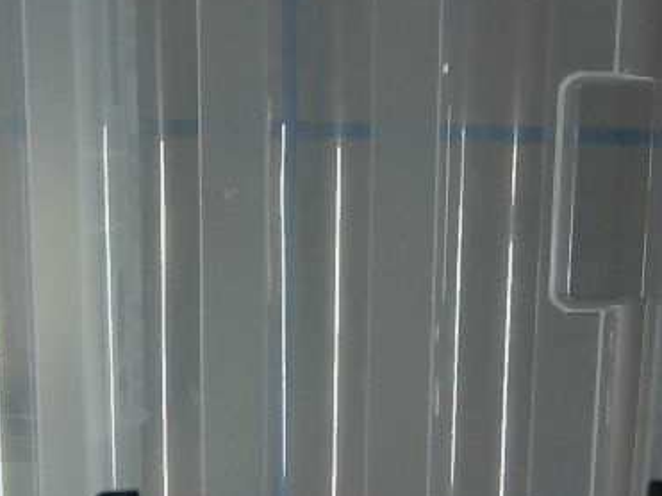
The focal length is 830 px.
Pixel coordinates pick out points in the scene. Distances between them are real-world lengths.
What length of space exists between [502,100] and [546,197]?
62 millimetres

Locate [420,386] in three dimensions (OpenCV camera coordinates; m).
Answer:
(0.053, 0.082, 0.499)

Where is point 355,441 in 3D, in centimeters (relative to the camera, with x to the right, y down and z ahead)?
(1.5, 11.6, 50.5)

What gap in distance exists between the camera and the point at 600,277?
490 millimetres

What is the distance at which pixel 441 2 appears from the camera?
45.8 cm

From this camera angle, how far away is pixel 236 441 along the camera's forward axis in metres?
0.501

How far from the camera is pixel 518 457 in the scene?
51.0cm

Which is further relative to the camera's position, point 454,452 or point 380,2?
point 454,452

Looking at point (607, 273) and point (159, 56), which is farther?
point (607, 273)

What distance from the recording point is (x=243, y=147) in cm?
46.9

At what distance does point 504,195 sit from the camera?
0.480 metres

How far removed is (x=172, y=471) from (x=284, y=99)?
0.231 meters

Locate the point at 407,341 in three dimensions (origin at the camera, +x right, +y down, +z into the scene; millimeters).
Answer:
(45, 55, 494)

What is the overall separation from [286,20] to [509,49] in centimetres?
12.7

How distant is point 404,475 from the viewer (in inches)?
20.07

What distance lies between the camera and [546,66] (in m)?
0.466

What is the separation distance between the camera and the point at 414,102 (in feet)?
1.536

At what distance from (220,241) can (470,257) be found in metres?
0.145

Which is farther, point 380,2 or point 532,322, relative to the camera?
point 532,322

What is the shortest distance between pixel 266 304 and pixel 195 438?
92mm

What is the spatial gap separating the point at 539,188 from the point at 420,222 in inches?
2.82
